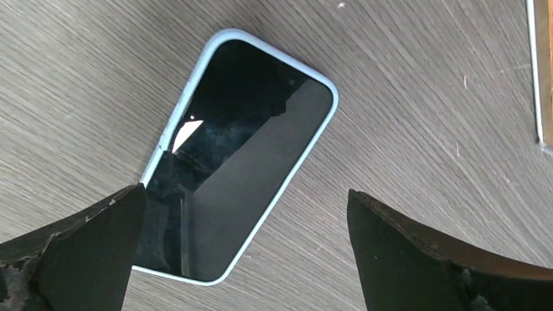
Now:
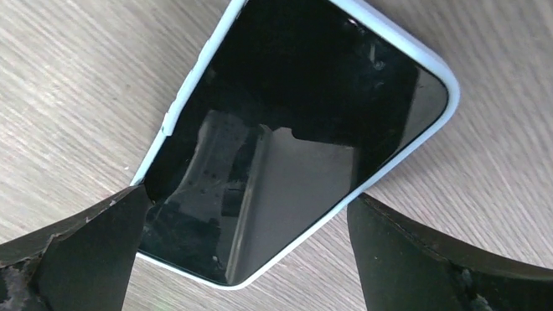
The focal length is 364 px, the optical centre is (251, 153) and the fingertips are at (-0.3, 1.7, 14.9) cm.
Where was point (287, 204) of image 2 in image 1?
[240, 192]
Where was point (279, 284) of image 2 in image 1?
[249, 277]
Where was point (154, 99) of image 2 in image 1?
[135, 132]
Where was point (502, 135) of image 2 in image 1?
[361, 113]
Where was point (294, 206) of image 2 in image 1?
[245, 193]
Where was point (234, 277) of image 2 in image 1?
[211, 273]
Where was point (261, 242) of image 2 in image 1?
[226, 235]
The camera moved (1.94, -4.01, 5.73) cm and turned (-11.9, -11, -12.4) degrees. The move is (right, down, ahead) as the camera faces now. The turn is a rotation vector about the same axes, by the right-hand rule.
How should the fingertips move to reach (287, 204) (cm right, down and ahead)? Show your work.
Match in image 1: (240, 192)
Lens distortion: small
Corrected for the turn = (240, 192) rotated by (11.9, 11, 12.4) degrees = (310, 121)
Parallax in y = 121 − 204 = -83 px
Pixels from centre = 121 − 153 = -32 px
Depth = (focal length × move down − pixels from centre × move ahead) / parallax = (364 × (-4.01) − (-32) × 5.73) / (-83) = (-1459.64 − (-183.36)) / (-83) = -1276.28 / (-83) = 15.4 cm
Right of the camera = (x − centre x) × depth / focal length = (287 − 251) × 15.4 / 364 = 1.5 cm
Down from the camera = (y − centre y) × depth / focal length = (204 − 153) × 15.4 / 364 = 2.2 cm
From the fingertips = (right, down, depth) − fingertips = (1.5, 2.2, 15.4) − (-0.3, 1.7, 14.9) = (1.8, 0.5, 0.5) cm
Between the fingers? yes
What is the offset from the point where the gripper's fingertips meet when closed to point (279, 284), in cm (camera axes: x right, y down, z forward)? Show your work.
Match in image 1: (249, 277)
Lens distortion: small
Corrected for the turn = (249, 277) rotated by (11.9, 11, 12.4) degrees = (300, 203)
Parallax in y = 203 − 284 = -81 px
Pixels from centre = 203 − 153 = 50 px
Depth = (focal length × move down − pixels from centre × move ahead) / parallax = (364 × (-4.01) − 50 × 5.73) / (-81) = (-1459.64 − 286.5) / (-81) = -1746.14 / (-81) = 21.6 cm
Right of the camera = (x − centre x) × depth / focal length = (279 − 251) × 21.6 / 364 = 1.7 cm
Down from the camera = (y − centre y) × depth / focal length = (284 − 153) × 21.6 / 364 = 7.8 cm
From the fingertips = (right, down, depth) − fingertips = (1.7, 7.8, 21.6) − (-0.3, 1.7, 14.9) = (2.0, 6.1, 6.7) cm
Between the fingers? no
